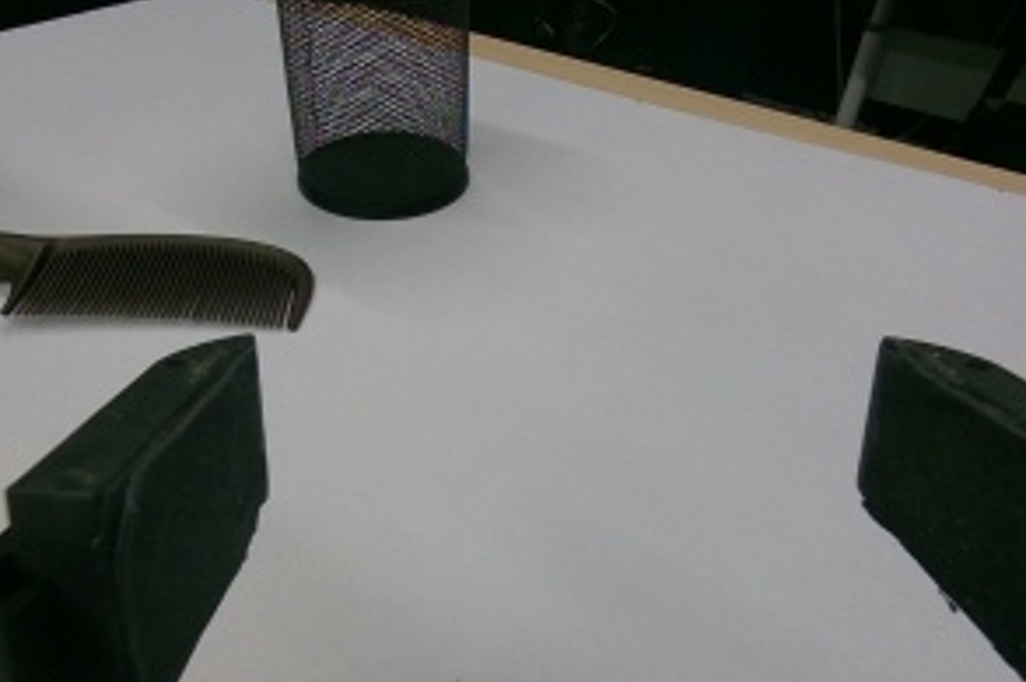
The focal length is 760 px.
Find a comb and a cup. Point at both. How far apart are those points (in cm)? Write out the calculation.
Comb: at (71, 271), depth ≈ 28.9 cm
Cup: at (379, 78), depth ≈ 30.5 cm
Gap in the image plane ≈ 13.9 cm
Depth gap = 30.5 - 28.9 = 1.6 cm
Total distance = √(gap in the image plane² + depth gap²) = √(13.9² + 1.6²) = 14.0 cm
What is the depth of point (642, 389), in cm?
26.1
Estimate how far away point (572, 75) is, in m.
0.554
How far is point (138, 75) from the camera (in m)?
0.469
